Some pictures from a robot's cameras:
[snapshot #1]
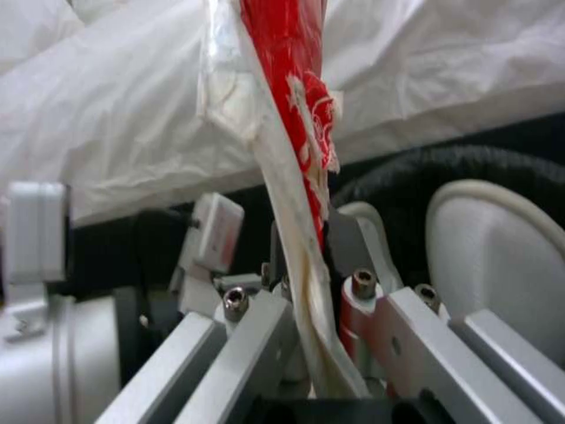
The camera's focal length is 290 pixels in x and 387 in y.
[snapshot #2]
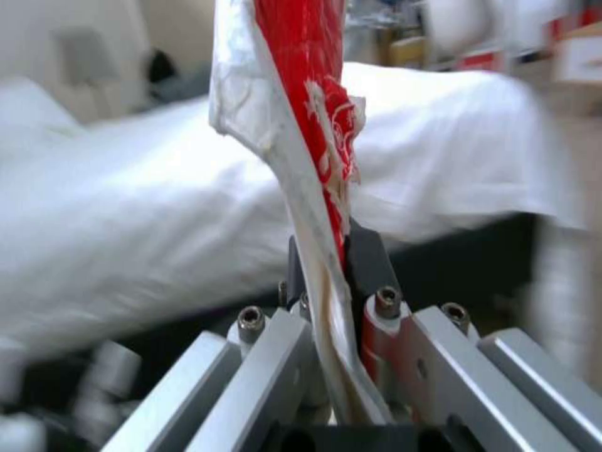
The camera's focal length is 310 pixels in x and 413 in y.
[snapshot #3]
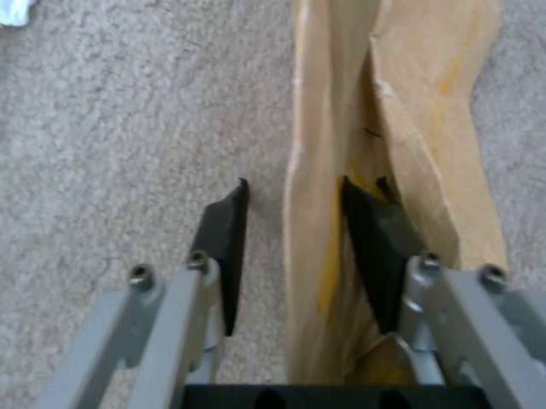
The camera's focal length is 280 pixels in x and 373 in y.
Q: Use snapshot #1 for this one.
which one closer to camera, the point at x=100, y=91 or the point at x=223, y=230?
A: The point at x=223, y=230
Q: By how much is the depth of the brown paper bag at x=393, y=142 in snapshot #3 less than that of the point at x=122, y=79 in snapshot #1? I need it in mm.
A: 326mm
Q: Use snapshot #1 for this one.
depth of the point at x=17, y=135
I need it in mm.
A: 507mm
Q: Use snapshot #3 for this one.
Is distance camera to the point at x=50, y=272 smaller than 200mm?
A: Yes
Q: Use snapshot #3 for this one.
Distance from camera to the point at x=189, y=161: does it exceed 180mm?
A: No
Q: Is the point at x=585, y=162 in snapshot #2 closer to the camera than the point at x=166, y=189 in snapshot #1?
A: No
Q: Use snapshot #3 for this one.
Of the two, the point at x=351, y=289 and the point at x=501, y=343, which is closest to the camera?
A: The point at x=501, y=343
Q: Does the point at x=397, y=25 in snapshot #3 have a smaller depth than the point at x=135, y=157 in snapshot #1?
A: Yes
